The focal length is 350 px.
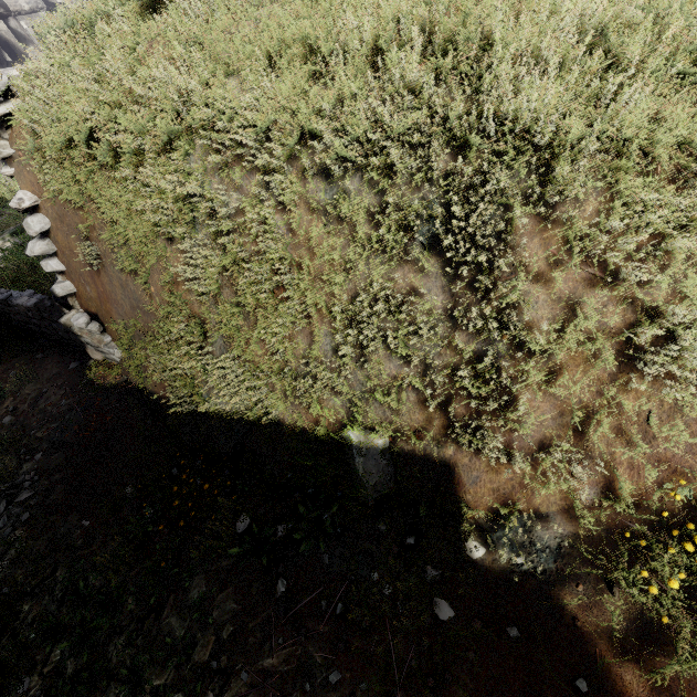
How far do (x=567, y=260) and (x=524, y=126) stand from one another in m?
0.83

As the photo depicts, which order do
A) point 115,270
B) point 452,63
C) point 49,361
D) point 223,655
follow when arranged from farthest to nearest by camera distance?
point 49,361
point 115,270
point 223,655
point 452,63

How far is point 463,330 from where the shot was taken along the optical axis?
2435 mm

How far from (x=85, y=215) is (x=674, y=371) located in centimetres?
509

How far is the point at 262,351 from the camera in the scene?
2.93m

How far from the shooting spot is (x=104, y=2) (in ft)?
9.63

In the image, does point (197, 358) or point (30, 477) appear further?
point (30, 477)

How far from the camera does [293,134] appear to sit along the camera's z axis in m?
2.55

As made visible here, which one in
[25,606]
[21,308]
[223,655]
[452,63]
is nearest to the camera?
[452,63]

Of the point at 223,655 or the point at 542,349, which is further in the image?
the point at 223,655

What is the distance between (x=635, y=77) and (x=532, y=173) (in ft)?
2.21

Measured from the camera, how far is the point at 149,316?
3.76 metres

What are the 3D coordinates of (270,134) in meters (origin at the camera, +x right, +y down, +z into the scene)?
(-0.55, -1.50, 2.49)

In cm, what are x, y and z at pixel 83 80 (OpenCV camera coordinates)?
(-214, -217, 288)

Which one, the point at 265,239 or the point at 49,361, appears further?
the point at 49,361

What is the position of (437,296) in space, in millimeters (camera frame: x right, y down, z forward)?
(621, -359, 2450)

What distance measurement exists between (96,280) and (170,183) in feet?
7.09

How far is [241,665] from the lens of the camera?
2286 millimetres

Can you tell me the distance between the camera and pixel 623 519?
2.10 metres

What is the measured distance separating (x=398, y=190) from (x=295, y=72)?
1112 mm

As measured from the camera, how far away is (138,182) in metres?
3.13

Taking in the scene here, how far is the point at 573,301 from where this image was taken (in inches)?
87.0

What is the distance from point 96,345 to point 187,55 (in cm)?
363
